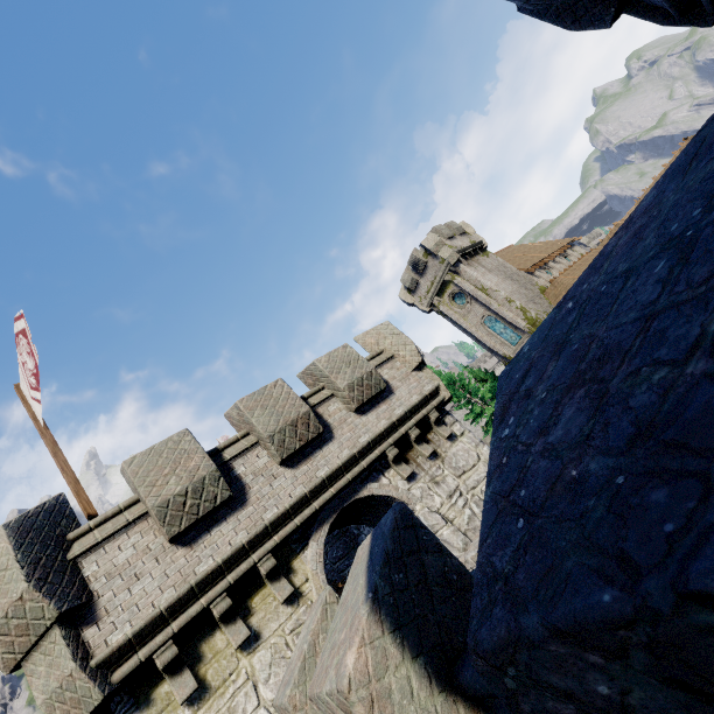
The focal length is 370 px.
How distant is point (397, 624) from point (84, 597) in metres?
6.27

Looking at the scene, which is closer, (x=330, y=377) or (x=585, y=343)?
(x=585, y=343)

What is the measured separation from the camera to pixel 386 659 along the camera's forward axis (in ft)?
8.03

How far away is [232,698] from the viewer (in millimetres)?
6210

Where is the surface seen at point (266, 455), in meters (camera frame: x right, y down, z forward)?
(-2.11, 2.30, 8.72)

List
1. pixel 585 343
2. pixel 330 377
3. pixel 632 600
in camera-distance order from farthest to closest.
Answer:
pixel 330 377 → pixel 585 343 → pixel 632 600

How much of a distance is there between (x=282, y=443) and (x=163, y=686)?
4439 mm

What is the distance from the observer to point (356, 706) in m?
2.27

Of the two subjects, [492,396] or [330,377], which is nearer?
[330,377]

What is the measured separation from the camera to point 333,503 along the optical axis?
346 inches

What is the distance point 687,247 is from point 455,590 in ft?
9.11

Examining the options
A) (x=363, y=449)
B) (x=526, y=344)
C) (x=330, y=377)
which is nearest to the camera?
(x=526, y=344)

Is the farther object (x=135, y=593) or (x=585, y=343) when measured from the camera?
(x=135, y=593)

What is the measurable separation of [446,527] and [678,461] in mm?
9229

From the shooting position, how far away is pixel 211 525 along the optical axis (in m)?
7.43

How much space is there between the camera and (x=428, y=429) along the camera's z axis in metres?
11.1

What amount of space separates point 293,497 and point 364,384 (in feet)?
11.8

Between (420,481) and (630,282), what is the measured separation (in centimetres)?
939

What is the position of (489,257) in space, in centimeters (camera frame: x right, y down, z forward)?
(1326, -998, 3740)

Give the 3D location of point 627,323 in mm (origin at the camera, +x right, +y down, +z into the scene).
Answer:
(792, -97, 1099)

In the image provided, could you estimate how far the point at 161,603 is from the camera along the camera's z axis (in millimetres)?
6416

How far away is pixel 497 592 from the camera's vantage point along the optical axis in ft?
3.68

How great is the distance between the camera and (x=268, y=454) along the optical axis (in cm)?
874
